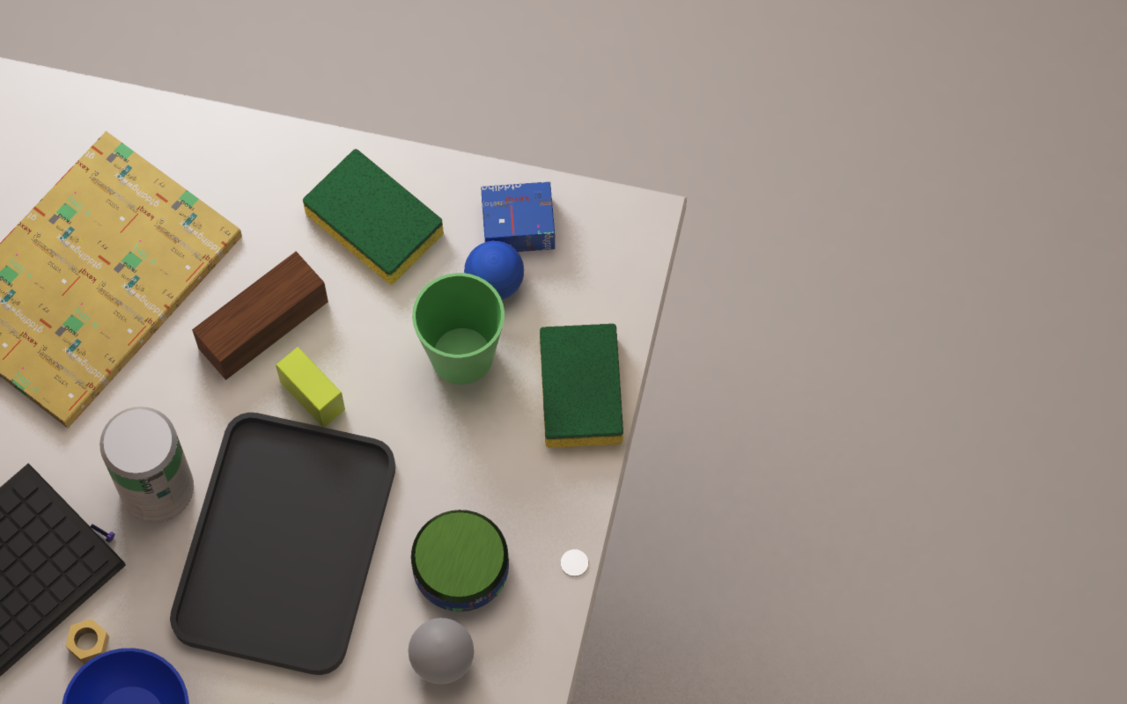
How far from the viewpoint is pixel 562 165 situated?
10.683 feet

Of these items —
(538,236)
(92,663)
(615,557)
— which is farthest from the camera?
(615,557)

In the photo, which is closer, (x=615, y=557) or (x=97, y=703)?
(x=97, y=703)

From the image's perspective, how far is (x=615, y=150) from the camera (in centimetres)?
326.3

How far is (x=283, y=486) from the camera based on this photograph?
2438 mm

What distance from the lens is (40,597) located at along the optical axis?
238.4 cm

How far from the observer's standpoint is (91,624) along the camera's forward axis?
7.791 ft

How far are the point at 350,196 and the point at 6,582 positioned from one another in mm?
469

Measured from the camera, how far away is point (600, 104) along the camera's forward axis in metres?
3.287

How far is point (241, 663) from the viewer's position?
2.379 meters

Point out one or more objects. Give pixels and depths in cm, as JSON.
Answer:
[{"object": "sponge", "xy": [581, 385], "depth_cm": 244.6}]

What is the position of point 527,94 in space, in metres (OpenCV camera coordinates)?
(-0.043, -0.310, 3.292)

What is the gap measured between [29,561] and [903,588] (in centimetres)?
107.6

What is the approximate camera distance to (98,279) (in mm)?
2501

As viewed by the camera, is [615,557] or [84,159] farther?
[615,557]

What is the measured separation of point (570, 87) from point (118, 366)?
0.977 meters

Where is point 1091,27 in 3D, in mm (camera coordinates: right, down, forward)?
(642, -395, 3326)

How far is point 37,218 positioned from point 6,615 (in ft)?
1.252
